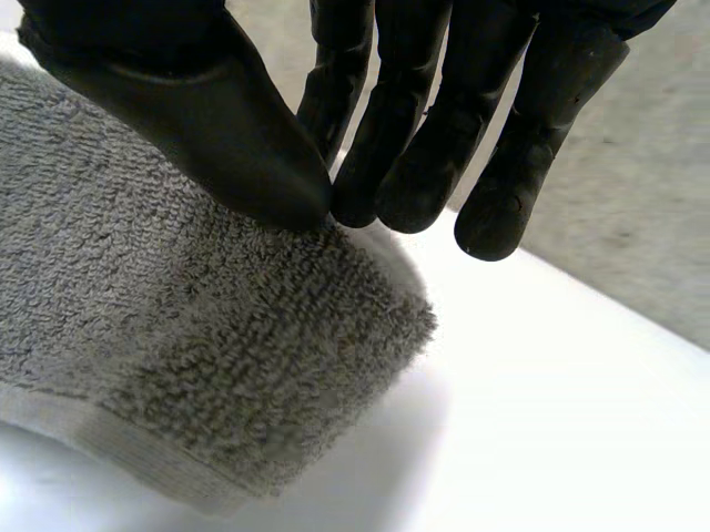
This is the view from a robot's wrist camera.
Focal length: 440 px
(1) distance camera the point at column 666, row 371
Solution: 0.419 m.
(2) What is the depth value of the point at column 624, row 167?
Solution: 0.529 m.
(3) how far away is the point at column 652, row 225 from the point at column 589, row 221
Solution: 0.069 m.
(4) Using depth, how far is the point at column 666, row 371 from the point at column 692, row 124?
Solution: 0.283 m.
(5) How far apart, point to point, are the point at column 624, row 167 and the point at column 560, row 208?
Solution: 0.085 m.
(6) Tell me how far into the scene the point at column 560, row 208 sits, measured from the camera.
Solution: 0.573 m.
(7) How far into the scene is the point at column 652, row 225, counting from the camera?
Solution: 0.525 m.
